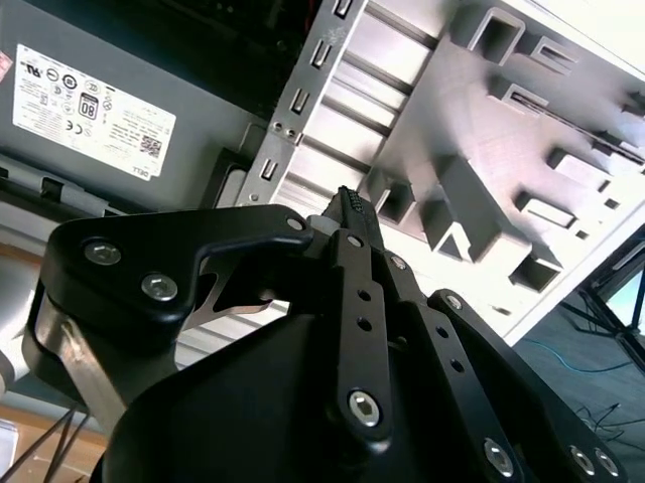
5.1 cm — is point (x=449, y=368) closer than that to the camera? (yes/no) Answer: No.
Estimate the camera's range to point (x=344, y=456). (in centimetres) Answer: 6.1
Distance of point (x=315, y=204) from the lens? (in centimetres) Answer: 40.1
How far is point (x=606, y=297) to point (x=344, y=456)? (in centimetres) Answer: 157.0
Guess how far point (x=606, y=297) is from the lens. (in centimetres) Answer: 130.8
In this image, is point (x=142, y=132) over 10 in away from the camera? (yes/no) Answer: No.
